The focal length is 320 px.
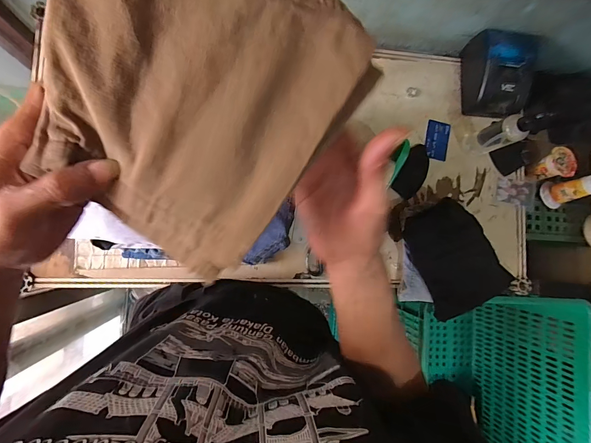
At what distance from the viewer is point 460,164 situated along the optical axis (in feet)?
2.301

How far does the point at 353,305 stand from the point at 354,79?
0.643ft

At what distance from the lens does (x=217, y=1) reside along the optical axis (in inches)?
6.85

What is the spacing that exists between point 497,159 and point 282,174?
27.14 inches

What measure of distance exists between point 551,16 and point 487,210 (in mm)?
396

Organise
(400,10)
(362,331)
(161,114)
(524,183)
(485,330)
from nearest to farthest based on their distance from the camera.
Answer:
(161,114) < (362,331) < (400,10) < (524,183) < (485,330)

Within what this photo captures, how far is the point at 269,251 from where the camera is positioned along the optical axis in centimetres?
40.7

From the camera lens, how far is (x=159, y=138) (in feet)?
0.623

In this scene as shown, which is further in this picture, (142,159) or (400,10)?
(400,10)

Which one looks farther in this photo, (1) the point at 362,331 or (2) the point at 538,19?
(2) the point at 538,19

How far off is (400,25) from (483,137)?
0.933 feet

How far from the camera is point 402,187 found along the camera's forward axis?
684mm

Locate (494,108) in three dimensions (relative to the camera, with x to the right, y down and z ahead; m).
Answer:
(0.431, -0.244, 0.698)

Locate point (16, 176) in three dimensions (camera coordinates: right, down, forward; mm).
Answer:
(-170, -28, 196)

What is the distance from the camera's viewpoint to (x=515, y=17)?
0.644 metres

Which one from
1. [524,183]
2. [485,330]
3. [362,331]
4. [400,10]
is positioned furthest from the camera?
[485,330]

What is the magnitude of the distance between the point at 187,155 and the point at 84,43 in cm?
7.6

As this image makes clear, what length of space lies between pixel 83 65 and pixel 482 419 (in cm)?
130.6

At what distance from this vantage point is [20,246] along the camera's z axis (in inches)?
8.06

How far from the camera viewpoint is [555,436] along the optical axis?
0.789m

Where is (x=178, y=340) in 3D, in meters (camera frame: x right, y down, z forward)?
(-0.113, 0.115, 0.311)

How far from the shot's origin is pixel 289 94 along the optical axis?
0.196 metres

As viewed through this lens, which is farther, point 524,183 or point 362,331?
point 524,183
